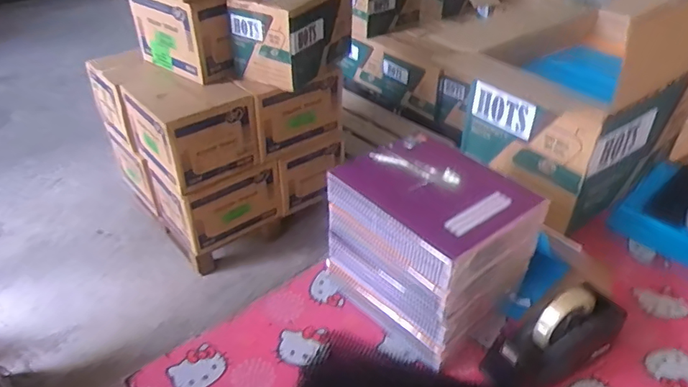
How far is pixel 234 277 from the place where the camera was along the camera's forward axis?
2255mm

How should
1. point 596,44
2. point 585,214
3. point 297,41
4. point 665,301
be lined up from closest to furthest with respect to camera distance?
point 665,301 < point 585,214 < point 596,44 < point 297,41

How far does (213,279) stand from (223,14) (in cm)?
111.3

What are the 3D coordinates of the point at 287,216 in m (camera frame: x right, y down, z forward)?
(-0.262, 0.106, 2.351)

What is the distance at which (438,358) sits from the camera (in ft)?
2.42

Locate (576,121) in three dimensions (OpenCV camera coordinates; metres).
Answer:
(0.402, -0.125, 0.873)

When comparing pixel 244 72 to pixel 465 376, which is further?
pixel 244 72

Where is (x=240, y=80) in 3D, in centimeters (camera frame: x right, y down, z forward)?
(-41.7, -45.2, 203.6)

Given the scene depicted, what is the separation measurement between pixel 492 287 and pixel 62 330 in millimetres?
2004

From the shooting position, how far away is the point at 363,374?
2.469 ft

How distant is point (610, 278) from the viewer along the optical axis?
3.003 ft

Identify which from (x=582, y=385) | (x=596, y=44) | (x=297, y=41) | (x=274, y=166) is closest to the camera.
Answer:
(x=582, y=385)

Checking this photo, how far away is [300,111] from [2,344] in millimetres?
1532

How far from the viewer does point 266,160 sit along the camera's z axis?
7.020ft

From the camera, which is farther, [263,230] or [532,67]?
[263,230]

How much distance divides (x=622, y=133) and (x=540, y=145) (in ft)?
0.47

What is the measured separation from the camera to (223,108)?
1.93 meters

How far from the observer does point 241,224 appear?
221.6 centimetres

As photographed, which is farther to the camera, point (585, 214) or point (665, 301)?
point (585, 214)

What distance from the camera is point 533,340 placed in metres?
0.71

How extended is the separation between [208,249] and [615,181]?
5.362ft

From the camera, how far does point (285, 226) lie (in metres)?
2.35

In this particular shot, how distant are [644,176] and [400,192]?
0.69 m
